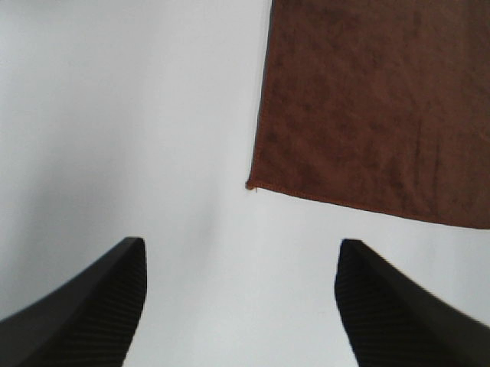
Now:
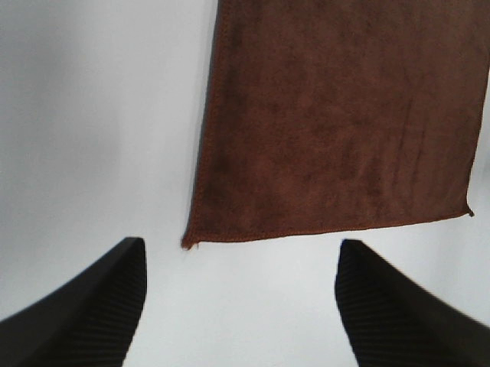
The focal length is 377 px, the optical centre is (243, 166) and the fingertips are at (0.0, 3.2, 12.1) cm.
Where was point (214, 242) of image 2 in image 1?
[268, 190]
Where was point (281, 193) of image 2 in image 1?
[316, 166]
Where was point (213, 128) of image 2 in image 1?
[266, 112]
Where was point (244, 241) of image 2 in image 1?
[290, 195]
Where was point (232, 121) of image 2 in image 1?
[278, 110]
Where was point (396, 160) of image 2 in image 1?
[414, 163]
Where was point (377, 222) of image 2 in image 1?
[404, 213]
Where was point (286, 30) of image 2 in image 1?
[312, 60]
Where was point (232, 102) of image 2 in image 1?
[277, 99]
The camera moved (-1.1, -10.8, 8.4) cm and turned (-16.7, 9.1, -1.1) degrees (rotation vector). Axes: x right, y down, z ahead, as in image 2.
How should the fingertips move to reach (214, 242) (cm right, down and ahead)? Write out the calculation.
Same point in image 1: (268, 190)
Lens distortion: small
With the camera's turn undone = (268, 190) rotated by (16.7, -9.1, 1.1) degrees = (208, 78)
Shift in y = 78 - 242 = -164 px
Pixels from centre = 78 - 166 = -88 px
Depth = (focal length * move down - pixels from centre * move ahead) / shift = (377 * (-10.8) - (-88) * 8.4) / (-164) = (-4071.6 - (-739.2)) / (-164) = -3332.4 / (-164) = 20.3 cm
Right of the camera = (x - centre x) * depth / focal length = (214 - 243) * 20.3 / 377 = -1.6 cm
Down from the camera = (y - centre y) * depth / focal length = (242 - 166) * 20.3 / 377 = 4.1 cm
From the fingertips = (right, down, depth) - fingertips = (-1.6, 4.1, 20.3) - (0.0, 3.2, 12.1) = (-1.6, 0.9, 8.2) cm
Is that point where the fingertips would close? no
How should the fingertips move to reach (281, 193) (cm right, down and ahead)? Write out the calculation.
Same point in image 1: (316, 166)
Lens distortion: small
With the camera's turn undone = (316, 166) rotated by (16.7, -9.1, 1.1) degrees = (258, 55)
Shift in y = 55 - 193 = -138 px
Pixels from centre = 55 - 166 = -111 px
Depth = (focal length * move down - pixels from centre * move ahead) / shift = (377 * (-10.8) - (-111) * 8.4) / (-138) = (-4071.6 - (-932.4)) / (-138) = -3139.2 / (-138) = 22.7 cm
Right of the camera = (x - centre x) * depth / focal length = (281 - 243) * 22.7 / 377 = 2.3 cm
Down from the camera = (y - centre y) * depth / focal length = (193 - 166) * 22.7 / 377 = 1.6 cm
From the fingertips = (right, down, depth) - fingertips = (2.3, 1.6, 22.7) - (0.0, 3.2, 12.1) = (2.3, -1.6, 10.6) cm
Is that point where the fingertips would close? no
